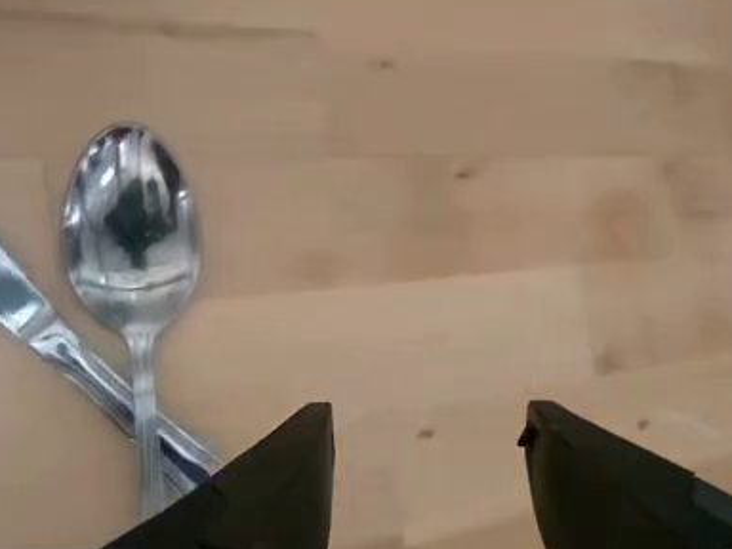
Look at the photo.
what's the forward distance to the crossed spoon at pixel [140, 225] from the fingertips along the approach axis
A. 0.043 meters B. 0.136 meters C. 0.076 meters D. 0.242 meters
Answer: C.
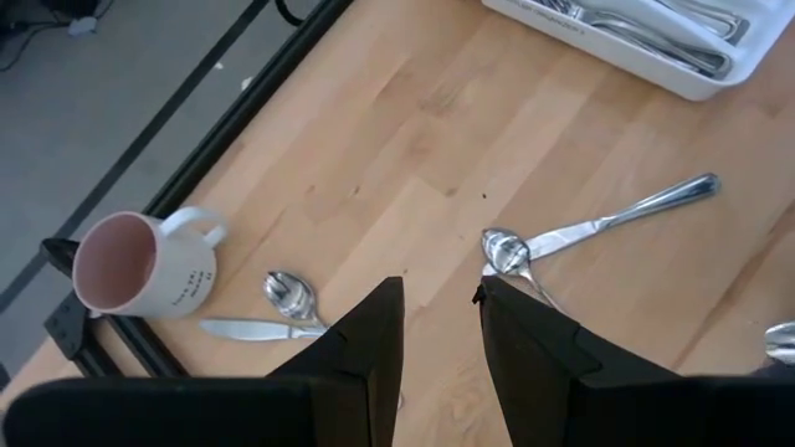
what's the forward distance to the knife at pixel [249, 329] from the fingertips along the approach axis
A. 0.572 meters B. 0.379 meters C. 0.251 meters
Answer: C.
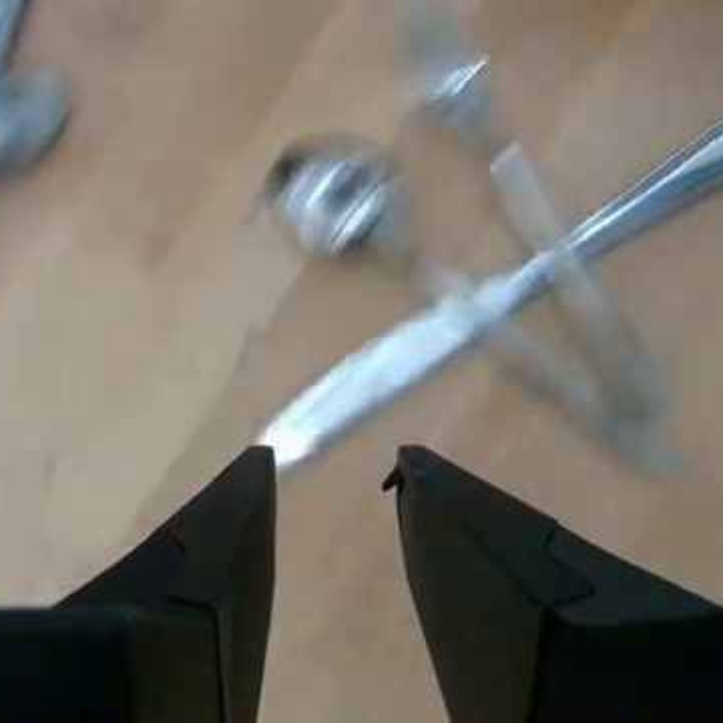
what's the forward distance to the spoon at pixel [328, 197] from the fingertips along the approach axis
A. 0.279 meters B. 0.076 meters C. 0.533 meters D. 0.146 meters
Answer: D.
